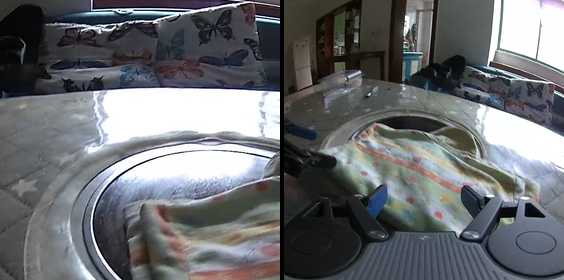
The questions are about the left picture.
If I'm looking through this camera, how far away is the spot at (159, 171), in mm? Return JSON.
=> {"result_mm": 329}
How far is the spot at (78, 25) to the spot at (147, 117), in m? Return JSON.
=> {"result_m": 1.544}
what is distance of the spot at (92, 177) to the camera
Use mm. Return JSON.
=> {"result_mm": 320}
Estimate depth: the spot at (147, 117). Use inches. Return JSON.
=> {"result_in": 18.0}
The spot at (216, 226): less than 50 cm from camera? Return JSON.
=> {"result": true}
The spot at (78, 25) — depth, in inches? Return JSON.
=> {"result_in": 72.7}
